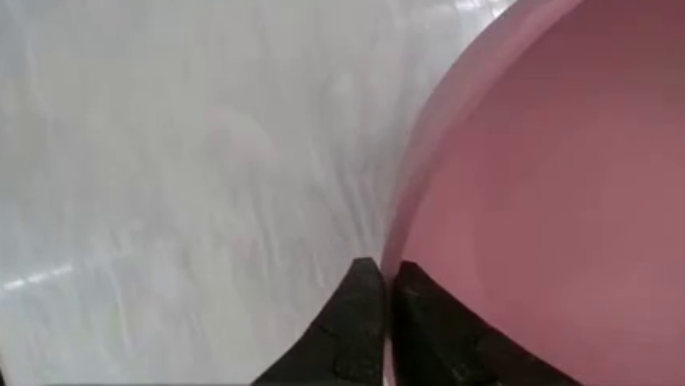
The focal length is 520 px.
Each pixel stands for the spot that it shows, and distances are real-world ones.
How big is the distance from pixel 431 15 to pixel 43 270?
0.174m

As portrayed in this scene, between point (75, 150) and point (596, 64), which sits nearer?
point (596, 64)

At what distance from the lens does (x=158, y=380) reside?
196 millimetres

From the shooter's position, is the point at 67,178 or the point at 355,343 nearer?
the point at 355,343

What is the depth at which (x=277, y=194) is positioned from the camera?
190 mm

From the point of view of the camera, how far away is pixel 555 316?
0.150m

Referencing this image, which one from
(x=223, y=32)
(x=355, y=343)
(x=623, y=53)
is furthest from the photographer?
(x=223, y=32)

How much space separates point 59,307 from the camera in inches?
7.70

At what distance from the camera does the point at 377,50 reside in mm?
186

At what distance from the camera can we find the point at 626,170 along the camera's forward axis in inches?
5.58

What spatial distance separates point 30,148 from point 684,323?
0.750 ft

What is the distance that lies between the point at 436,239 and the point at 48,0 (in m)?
0.167

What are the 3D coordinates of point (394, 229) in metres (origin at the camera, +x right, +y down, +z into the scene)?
(0.010, 0.007, 0.101)

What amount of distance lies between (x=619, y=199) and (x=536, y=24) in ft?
0.245

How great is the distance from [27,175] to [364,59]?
13.4cm

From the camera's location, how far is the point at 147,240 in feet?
0.631

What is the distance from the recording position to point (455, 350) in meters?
0.068

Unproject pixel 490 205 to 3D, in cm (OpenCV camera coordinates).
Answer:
(3.8, 0.3, 13.4)

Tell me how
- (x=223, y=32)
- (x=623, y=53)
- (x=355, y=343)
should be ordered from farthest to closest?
1. (x=223, y=32)
2. (x=623, y=53)
3. (x=355, y=343)

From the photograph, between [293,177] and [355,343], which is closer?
[355,343]

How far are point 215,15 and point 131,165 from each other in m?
0.064

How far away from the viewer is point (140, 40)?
0.613 feet

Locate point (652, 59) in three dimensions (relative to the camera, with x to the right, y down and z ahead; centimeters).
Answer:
(7.6, -3.3, 12.6)
